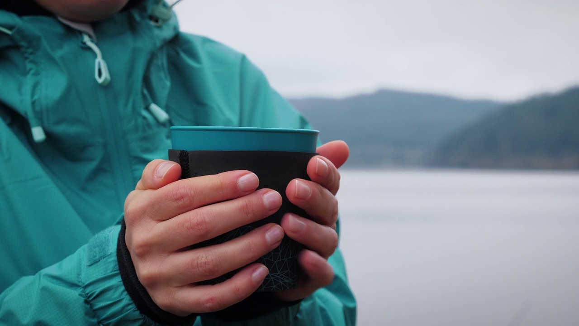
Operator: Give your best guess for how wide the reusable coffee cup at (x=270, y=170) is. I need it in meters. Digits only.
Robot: 0.092
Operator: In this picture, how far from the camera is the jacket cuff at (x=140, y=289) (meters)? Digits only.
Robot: 0.364
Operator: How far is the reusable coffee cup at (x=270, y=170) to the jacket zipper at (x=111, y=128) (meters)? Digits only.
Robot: 0.204
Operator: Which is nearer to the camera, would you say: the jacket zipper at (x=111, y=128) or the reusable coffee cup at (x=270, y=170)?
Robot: reusable coffee cup
